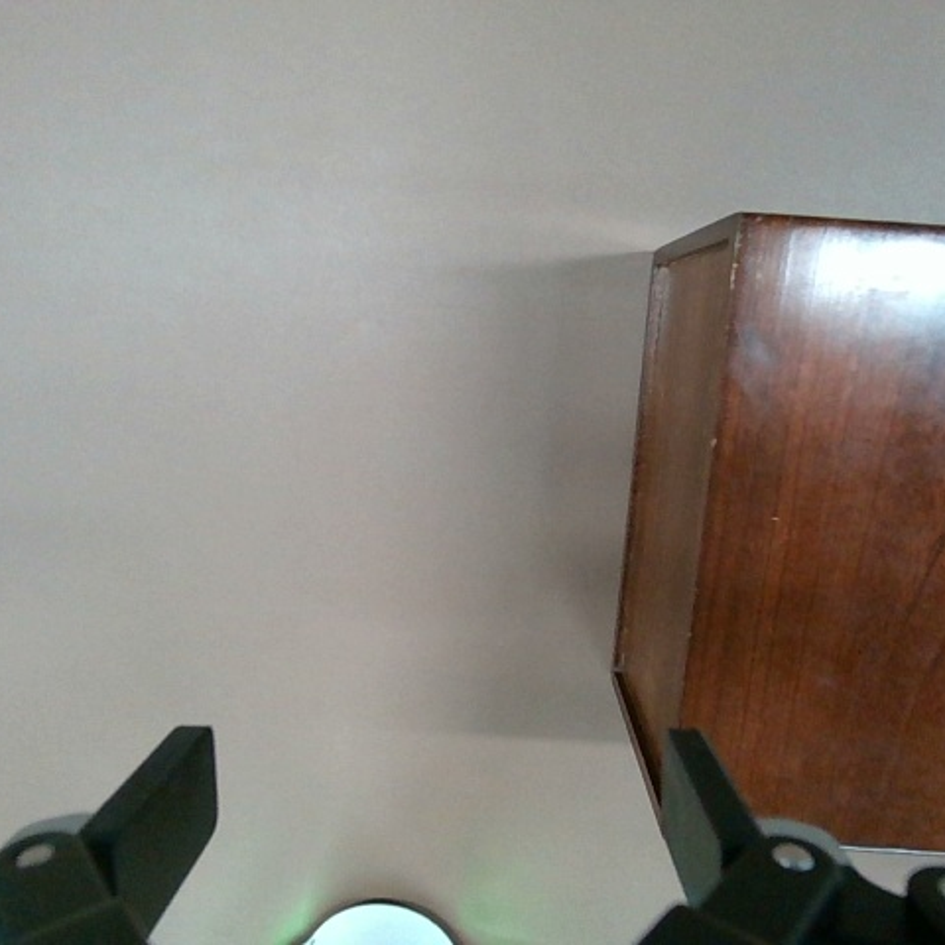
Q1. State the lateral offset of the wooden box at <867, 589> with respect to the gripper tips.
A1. 8.4 inches to the right

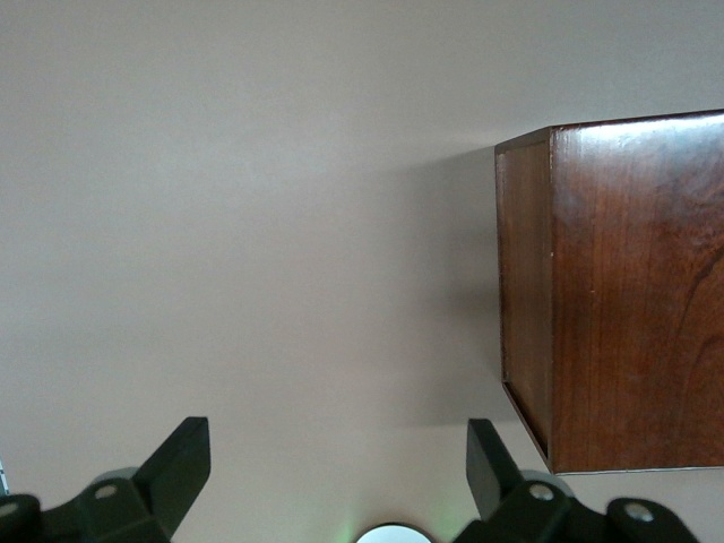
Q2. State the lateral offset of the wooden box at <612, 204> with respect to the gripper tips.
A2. 9.0 inches to the right

